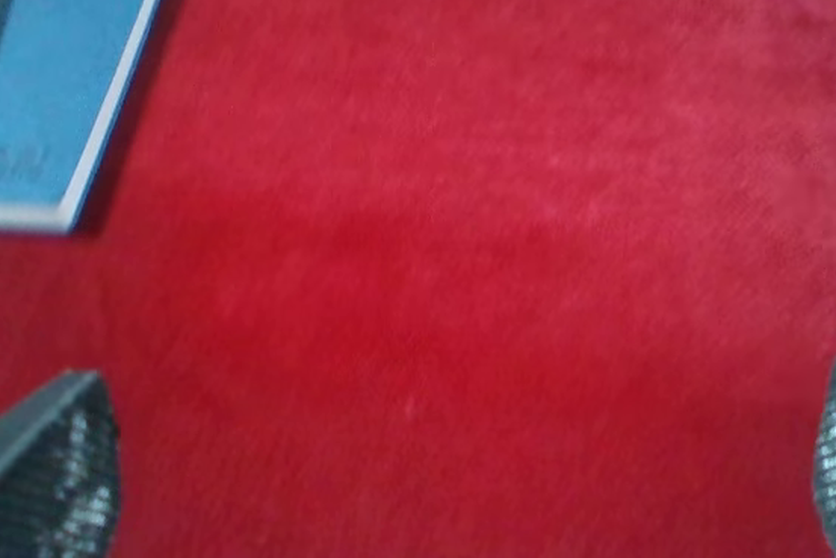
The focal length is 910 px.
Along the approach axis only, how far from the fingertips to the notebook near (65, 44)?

36.5 centimeters

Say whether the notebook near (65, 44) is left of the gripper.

yes

